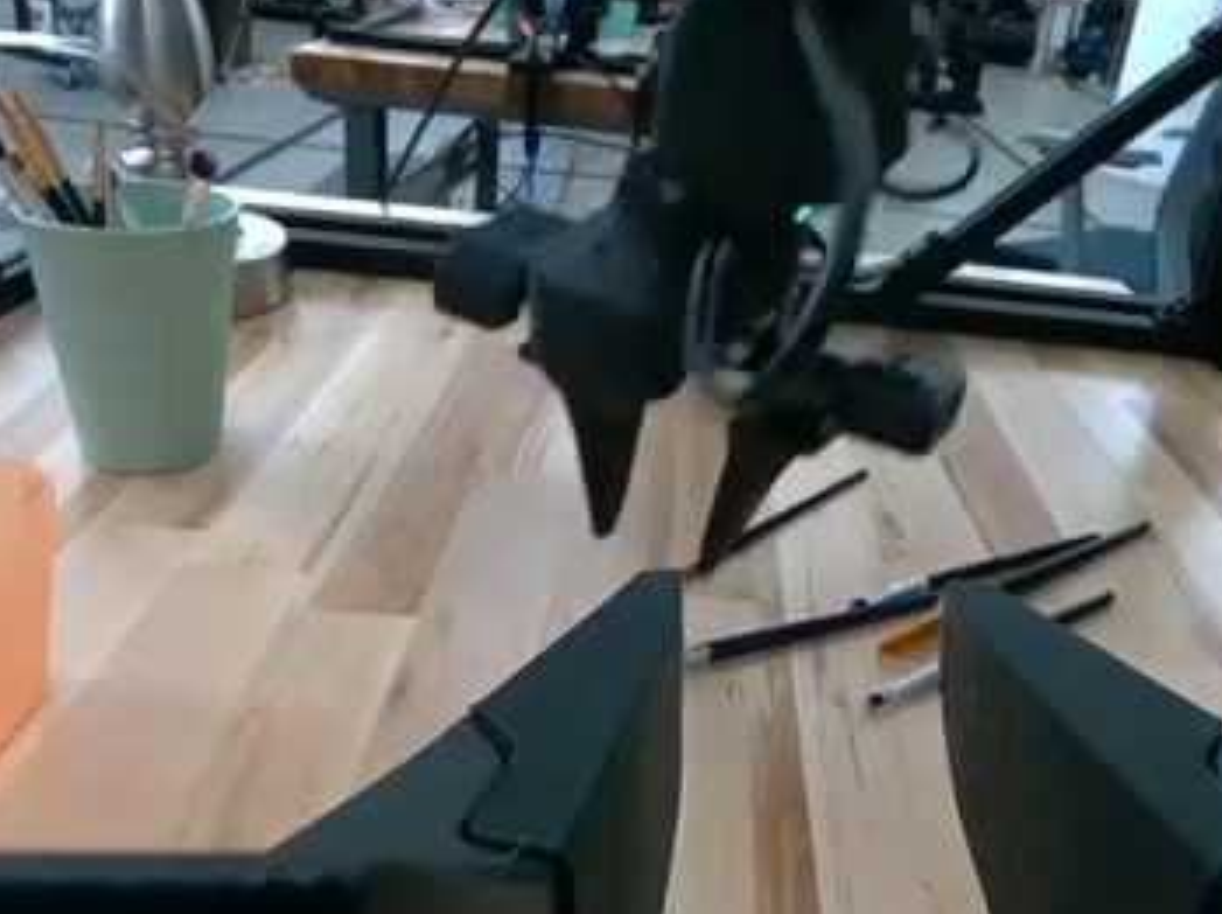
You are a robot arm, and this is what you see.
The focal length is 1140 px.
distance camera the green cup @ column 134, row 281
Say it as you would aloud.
Forty-three centimetres.

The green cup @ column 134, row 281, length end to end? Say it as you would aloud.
Twelve centimetres.

